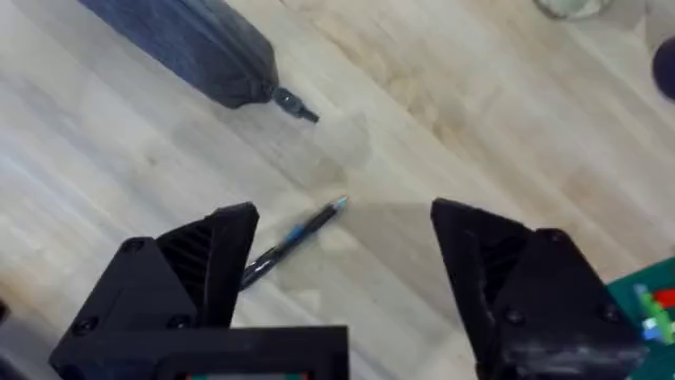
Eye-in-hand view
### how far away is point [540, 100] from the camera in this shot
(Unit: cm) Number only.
41.4

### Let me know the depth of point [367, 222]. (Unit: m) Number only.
0.402

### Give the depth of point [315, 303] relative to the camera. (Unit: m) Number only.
0.398

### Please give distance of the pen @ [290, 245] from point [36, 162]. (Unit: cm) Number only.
26.6

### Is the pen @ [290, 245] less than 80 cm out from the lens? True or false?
True.

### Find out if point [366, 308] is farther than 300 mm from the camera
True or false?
True.

